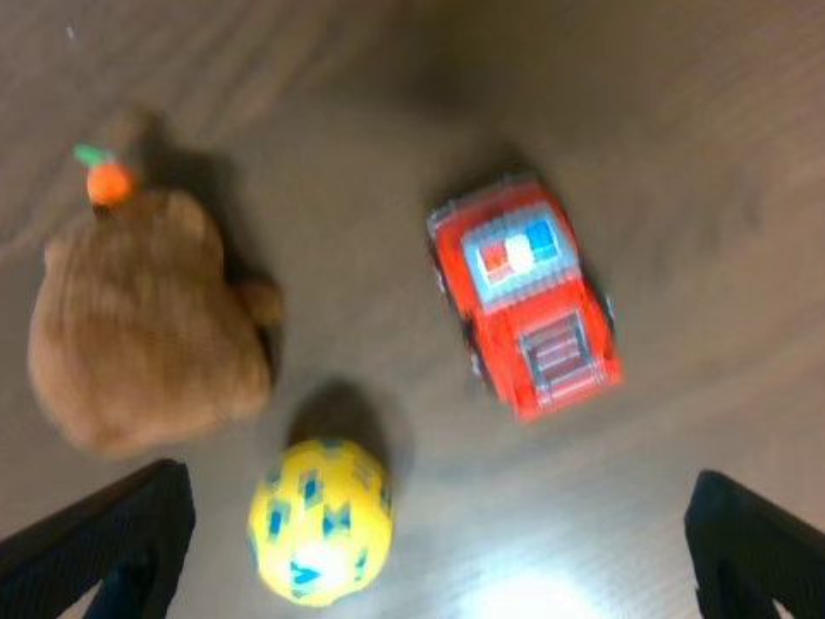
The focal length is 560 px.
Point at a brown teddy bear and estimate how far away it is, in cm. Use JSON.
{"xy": [148, 358], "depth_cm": 21.2}
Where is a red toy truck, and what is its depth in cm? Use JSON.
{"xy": [533, 310], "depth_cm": 21.4}
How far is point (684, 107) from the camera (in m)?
0.269
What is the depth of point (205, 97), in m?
0.283
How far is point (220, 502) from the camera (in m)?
0.288
